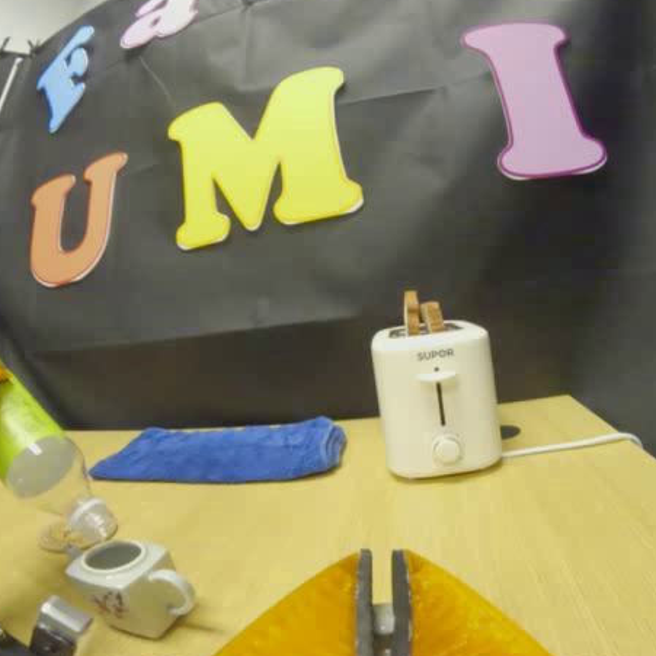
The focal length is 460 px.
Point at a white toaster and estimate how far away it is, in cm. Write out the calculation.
Location: (434, 373)
Edge pixels: (379, 406), (495, 391)
Size in pixels = √((495 − 379)² + (406 − 391)²) = 117 px
Physical size ≈ 12.0 cm
Depth = focal length × physical size ÷ size in pixels = 460 × 12.0 ÷ 117 = 47.2 cm
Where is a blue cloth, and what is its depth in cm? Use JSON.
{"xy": [252, 453], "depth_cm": 57.4}
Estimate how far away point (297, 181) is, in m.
0.704
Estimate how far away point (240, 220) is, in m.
0.736
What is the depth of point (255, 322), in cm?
73.9
